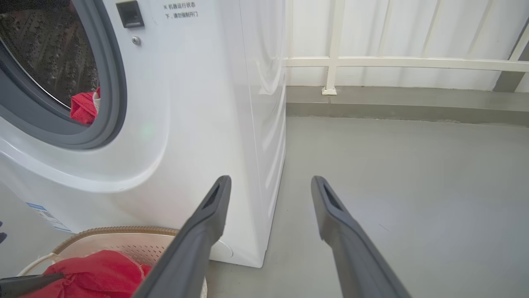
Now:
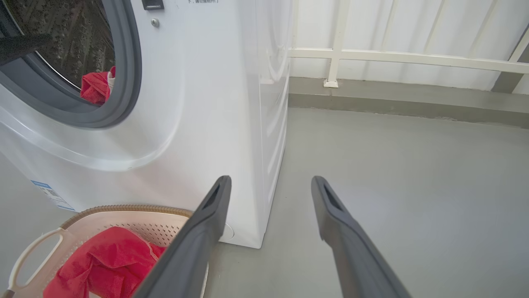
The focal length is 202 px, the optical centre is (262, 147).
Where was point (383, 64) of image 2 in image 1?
[381, 69]
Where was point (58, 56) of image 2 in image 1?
[52, 76]
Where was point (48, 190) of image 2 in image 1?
[43, 212]
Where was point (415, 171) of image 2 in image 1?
[421, 177]
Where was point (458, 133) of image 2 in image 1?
[463, 136]
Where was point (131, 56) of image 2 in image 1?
[115, 75]
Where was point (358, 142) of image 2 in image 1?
[360, 149]
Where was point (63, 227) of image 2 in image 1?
[55, 251]
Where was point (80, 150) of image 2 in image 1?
[72, 172]
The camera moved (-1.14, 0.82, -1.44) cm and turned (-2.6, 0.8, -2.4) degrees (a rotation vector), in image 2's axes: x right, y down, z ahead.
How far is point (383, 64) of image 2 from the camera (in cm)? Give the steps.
In image 1: (381, 69)
Lens distortion: small
Without the rotation = (381, 69) rotated by (2.6, -0.8, 2.4) degrees = (383, 64)
Shift in x = 383 - 383 = 0 px, too small to triangulate
Depth ≈ 95.1 cm
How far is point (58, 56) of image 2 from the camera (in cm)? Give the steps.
In image 1: (52, 76)
Lens distortion: too large to triangulate
Depth ≈ 40.0 cm
